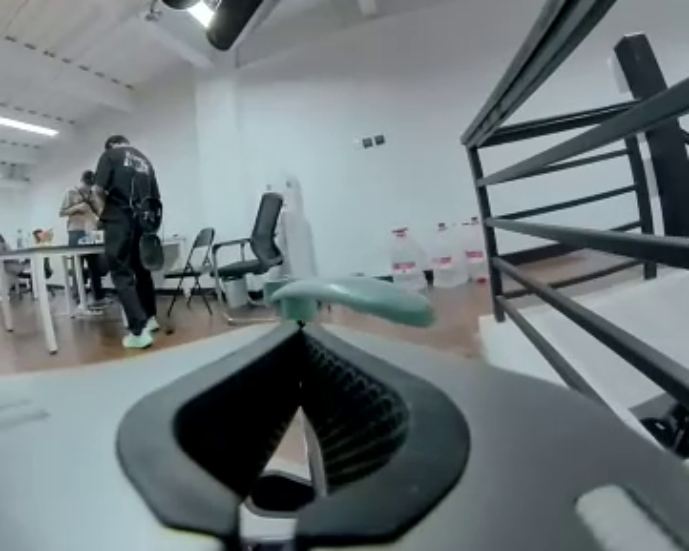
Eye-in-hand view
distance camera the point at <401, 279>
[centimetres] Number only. 228.4
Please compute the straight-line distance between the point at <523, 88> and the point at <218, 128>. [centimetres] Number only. 266.5
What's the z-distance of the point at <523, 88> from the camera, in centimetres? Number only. 48.7
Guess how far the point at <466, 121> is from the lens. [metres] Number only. 2.107
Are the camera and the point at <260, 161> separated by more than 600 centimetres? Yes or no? No.
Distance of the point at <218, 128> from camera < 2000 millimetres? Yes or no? No.
